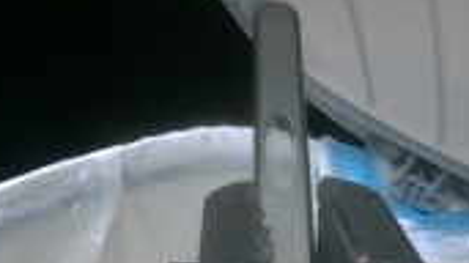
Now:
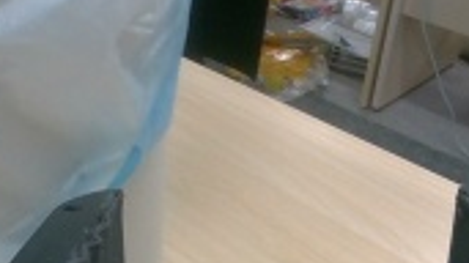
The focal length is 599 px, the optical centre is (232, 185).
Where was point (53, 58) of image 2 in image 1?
out of view
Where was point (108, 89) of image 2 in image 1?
out of view
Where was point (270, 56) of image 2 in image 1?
hidden
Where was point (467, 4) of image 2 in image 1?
out of view
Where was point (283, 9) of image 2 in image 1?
hidden
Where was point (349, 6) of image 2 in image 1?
out of view
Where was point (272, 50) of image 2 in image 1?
hidden
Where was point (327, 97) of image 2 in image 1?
out of view
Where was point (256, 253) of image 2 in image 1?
out of view
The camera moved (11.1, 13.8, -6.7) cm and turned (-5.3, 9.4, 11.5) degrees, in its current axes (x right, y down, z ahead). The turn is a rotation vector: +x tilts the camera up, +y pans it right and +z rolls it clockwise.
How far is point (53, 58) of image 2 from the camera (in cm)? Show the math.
Same point in image 1: out of view, so can't triangulate
Depth by eye ≈ 20.7 cm
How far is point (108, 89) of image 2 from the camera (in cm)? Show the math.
Same point in image 1: out of view, so can't triangulate
Depth by eye ≈ 23.7 cm
